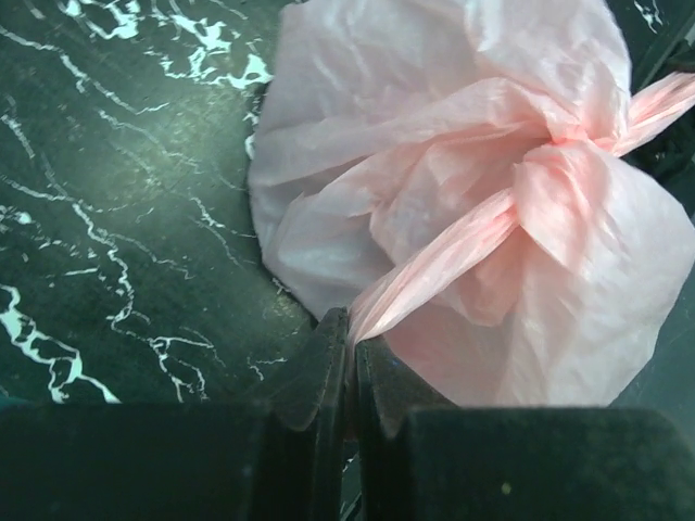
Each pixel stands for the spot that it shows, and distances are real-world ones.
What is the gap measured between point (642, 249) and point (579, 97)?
55 millimetres

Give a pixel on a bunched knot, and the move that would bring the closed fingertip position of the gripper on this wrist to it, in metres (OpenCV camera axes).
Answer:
(565, 136), offset (0.069, -0.059, 0.000)

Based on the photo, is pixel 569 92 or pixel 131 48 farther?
pixel 131 48

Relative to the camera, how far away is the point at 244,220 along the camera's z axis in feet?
1.079

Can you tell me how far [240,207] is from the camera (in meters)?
0.327

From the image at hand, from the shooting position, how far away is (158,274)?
0.312m

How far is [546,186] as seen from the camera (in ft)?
0.455

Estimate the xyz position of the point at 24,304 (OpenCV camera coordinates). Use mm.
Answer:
(-198, 27, 288)

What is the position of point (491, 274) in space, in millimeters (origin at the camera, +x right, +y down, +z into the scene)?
(46, 4, 147)

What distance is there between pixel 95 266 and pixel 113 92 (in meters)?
0.110

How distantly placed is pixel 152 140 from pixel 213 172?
4.2 cm

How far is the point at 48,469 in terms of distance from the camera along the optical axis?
3.1cm

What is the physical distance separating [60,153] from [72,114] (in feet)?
0.083

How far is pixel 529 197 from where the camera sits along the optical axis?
13.7 centimetres

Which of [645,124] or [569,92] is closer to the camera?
[569,92]

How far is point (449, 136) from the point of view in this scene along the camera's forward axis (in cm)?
16.7

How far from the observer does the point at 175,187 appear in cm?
31.2

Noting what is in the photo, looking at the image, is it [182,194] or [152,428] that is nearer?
[152,428]
